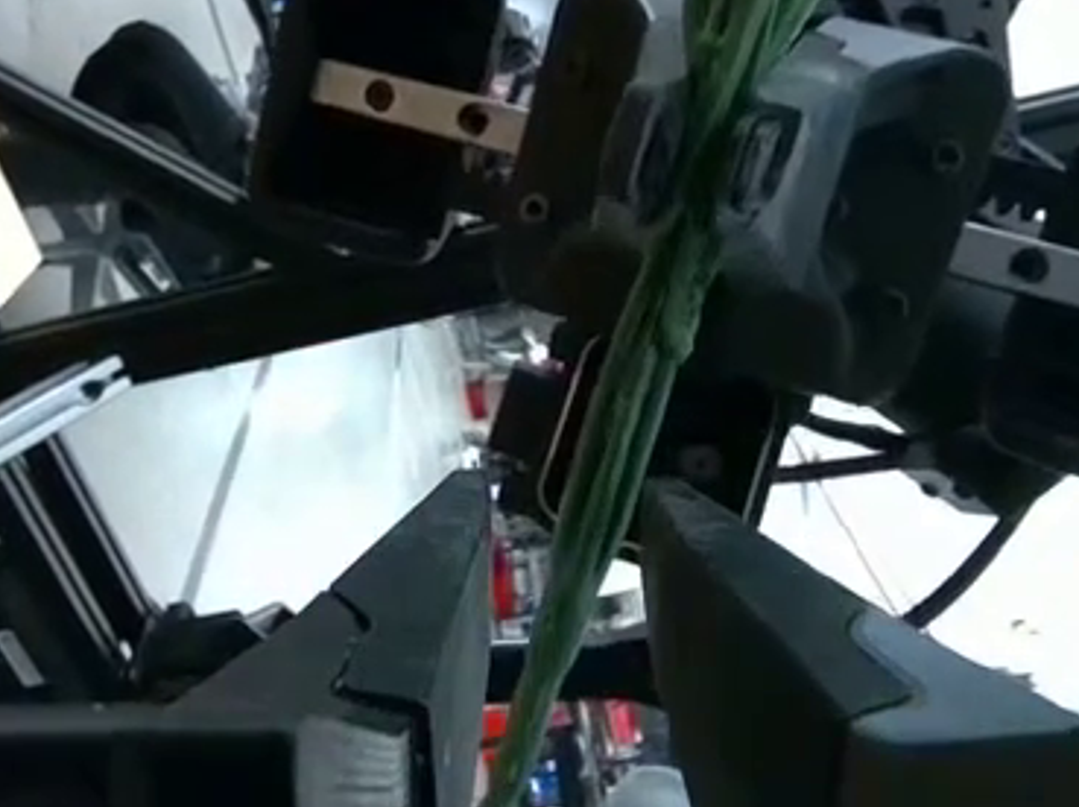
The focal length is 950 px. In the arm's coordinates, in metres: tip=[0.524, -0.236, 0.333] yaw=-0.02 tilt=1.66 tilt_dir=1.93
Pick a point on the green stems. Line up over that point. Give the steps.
Green stems: pixel (674, 238)
Where the gripper would land: left of the picture
Gap right in the picture: about -0.030 m (measured parallel to the ground, though from here the point appears right of the landing spot)
Gap up in the picture: about -0.003 m
Picture right, in the arm's axes = (cos(yaw), sin(yaw)) = (cos(-0.02), sin(-0.02)) = (1.000, -0.020)
Picture up, in the arm's axes = (-sin(yaw), cos(yaw)) = (0.020, 1.000)
Move = gap right * picture right + gap up * picture up = -0.030 * (1.000, -0.020) + (-0.003) * (0.020, 1.000) = (-0.030, -0.002) m
Goal = tip + move = (0.524, -0.236) + (-0.030, -0.002) = (0.494, -0.238) m
Distance to move = sqrt((-0.030)^2 + (-0.002)^2) = 0.030 m
Lined up to begin with (within 0.02 m)? 0.030 >= 0.02, so no
